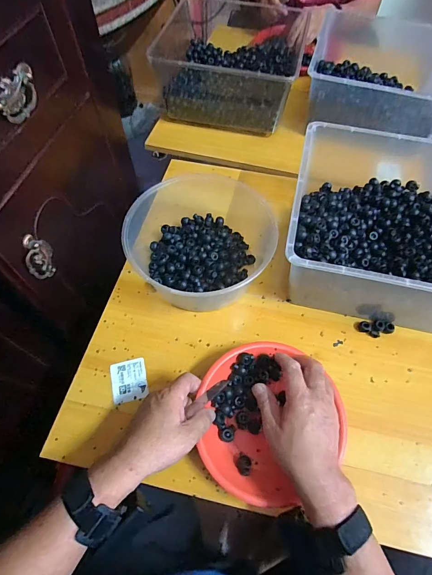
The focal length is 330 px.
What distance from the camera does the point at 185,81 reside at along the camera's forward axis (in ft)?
2.529

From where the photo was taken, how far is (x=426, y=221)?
53.3 cm

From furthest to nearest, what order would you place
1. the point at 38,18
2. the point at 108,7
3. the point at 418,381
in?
the point at 108,7, the point at 418,381, the point at 38,18

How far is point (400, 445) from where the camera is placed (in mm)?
436

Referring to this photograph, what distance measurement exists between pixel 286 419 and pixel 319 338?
7.12 inches

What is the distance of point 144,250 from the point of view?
59.2 centimetres

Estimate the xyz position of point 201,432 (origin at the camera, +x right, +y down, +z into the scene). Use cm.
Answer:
(-1.7, 17.0, 38.6)

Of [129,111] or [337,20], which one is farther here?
[129,111]

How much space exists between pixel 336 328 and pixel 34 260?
477mm

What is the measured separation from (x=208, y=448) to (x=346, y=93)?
0.689 m

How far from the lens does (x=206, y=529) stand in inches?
31.06

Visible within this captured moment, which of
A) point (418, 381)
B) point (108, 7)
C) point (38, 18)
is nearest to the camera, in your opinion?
point (38, 18)

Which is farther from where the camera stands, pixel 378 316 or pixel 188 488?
pixel 378 316

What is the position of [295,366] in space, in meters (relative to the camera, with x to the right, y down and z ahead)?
(0.096, 0.097, 0.402)

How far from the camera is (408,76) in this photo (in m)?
0.874

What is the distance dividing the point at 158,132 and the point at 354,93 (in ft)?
1.342

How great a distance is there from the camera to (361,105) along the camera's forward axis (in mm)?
665

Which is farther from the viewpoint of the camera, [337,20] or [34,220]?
[337,20]

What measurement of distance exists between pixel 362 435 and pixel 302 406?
14.6cm

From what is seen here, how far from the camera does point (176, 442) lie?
1.173 ft

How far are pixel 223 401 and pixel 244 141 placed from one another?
59.9 cm

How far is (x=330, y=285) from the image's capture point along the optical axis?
0.478m

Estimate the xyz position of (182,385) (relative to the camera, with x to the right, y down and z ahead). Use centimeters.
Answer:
(-4.1, 12.0, 40.7)
